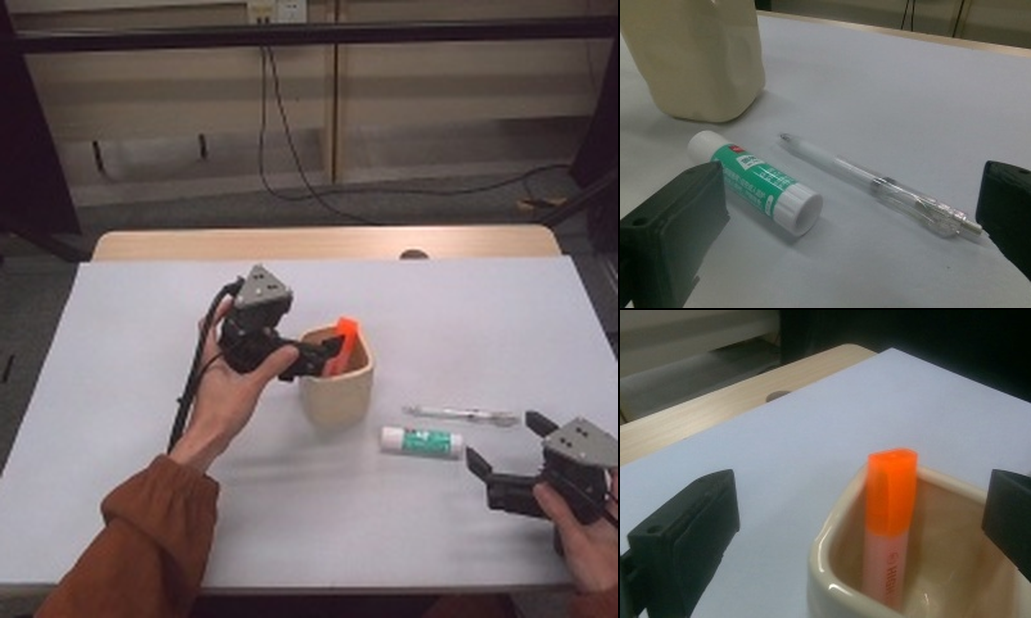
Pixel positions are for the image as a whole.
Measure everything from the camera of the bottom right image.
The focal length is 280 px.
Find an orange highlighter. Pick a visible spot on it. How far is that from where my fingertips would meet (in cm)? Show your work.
Where the fingertips would meet: pixel (856, 482), depth ≈ 11.4 cm
Orange highlighter: pixel (890, 524), depth ≈ 13.6 cm
Ahead = object depth − fingertip depth = 13.6 − 11.4 = 2.2 cm
Right of the fingertips ≈ 1.9 cm
Down from the fingertips ≈ 2.2 cm
Straight-line distance = √(ahead² + right² + down²) = √(2.2² + 1.9² + 2.2²) = 3.6 cm
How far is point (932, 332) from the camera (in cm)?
81.8
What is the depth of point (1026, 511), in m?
0.075
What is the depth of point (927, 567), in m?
0.187
